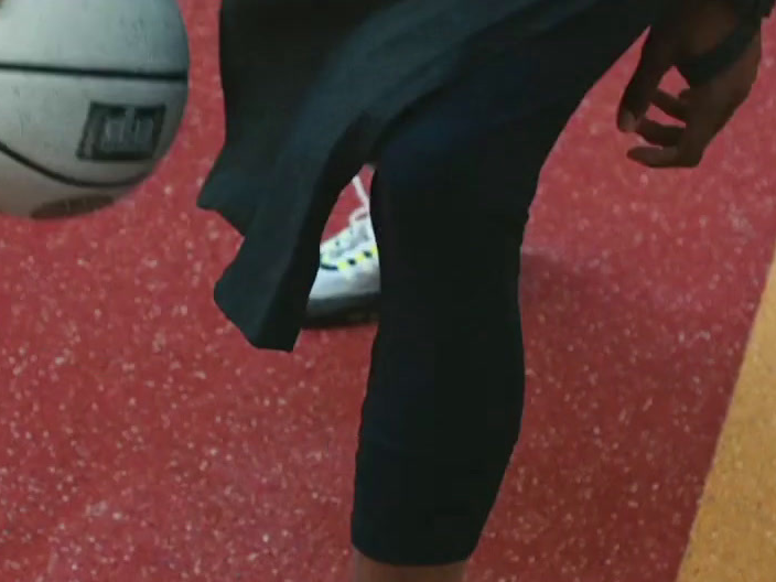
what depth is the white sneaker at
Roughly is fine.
I'd estimate 2.0 m.
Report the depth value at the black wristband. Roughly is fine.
Looks like 1.5 m.
